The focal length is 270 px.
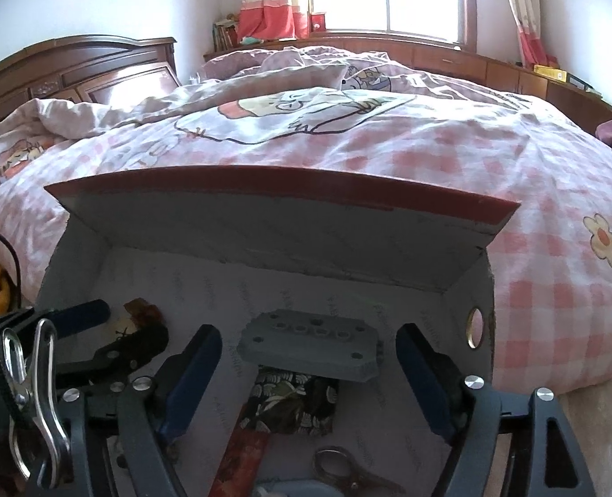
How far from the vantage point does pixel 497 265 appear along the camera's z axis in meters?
0.134

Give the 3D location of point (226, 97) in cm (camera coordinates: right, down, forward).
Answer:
(-12.8, -24.3, 37.8)

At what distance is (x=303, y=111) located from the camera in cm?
26.4

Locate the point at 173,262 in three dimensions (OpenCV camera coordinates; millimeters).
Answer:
(-98, 10, 185)

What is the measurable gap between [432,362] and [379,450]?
7.2cm

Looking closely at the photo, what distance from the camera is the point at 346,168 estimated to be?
0.658ft

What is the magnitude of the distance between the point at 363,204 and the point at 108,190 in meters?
0.135

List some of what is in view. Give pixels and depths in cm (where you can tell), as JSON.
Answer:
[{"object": "leaf-patterned pouch", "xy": [296, 401], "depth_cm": 10.9}, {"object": "pink checked quilt", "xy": [554, 232]}, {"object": "red tube", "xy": [239, 467], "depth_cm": 9.9}, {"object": "key ring", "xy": [345, 472]}]

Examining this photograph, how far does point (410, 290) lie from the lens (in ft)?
0.490

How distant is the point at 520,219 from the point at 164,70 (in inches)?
75.66

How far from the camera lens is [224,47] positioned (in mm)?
1893

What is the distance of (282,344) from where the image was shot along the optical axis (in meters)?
0.119

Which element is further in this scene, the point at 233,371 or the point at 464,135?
the point at 464,135

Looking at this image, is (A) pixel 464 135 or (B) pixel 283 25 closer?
(A) pixel 464 135

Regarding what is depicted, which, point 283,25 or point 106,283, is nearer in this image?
point 106,283

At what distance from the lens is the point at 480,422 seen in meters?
0.051

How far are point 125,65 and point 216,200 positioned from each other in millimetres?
1707

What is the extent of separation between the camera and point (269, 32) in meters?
1.691
